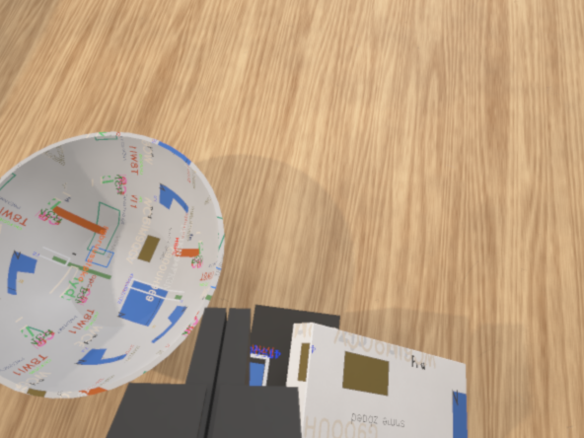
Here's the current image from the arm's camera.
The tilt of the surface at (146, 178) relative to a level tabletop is 51°.
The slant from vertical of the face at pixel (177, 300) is 45°.
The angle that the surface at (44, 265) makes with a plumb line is 45°.
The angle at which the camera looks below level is 67°.
